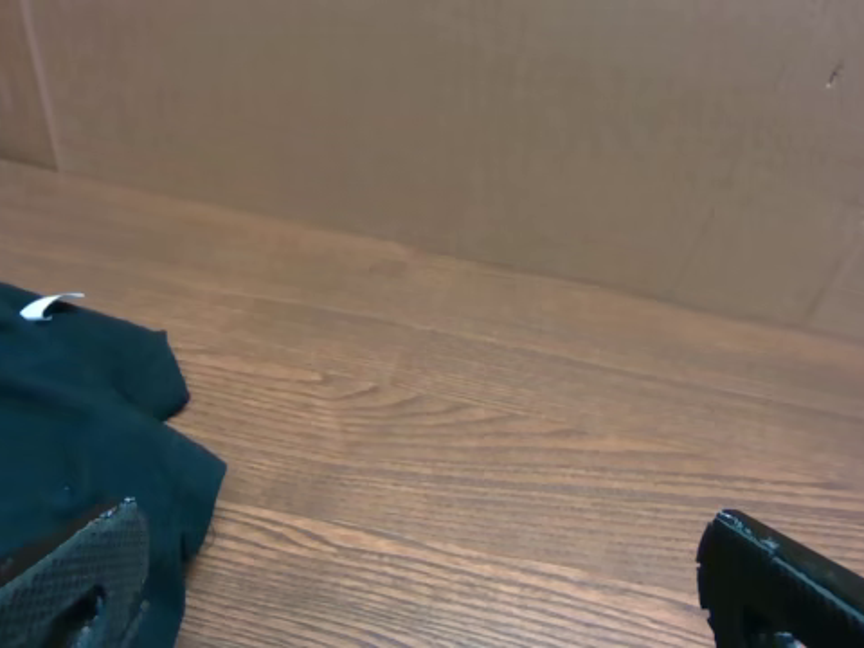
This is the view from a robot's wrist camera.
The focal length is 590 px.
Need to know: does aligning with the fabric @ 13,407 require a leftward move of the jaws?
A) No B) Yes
B
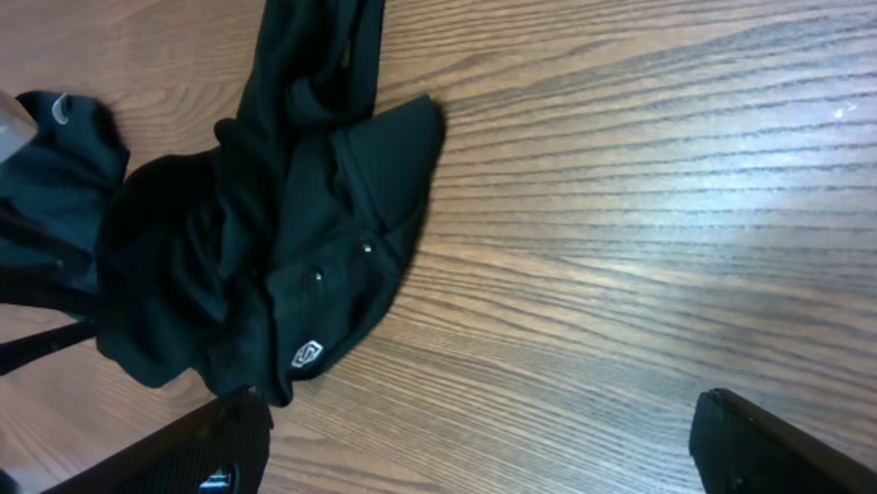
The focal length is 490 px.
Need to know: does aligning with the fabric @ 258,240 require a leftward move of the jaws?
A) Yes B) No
A
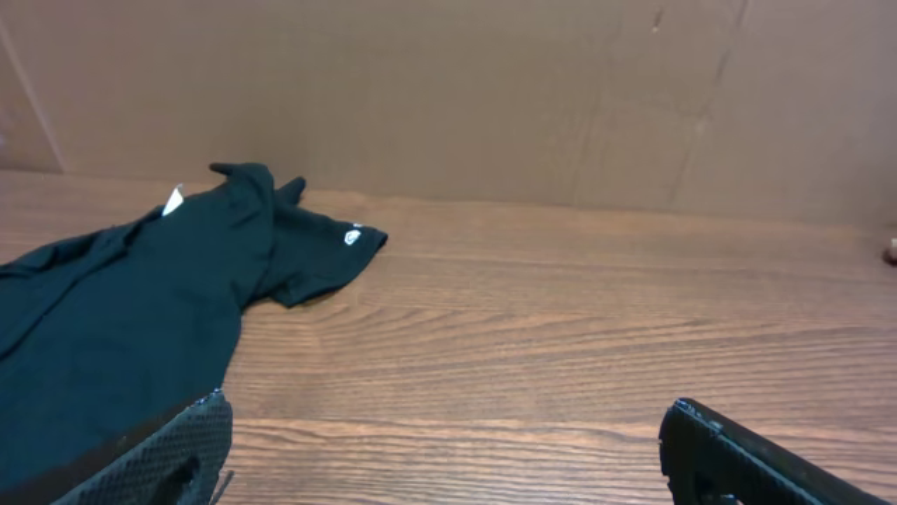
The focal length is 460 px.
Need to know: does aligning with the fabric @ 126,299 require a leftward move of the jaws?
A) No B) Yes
B
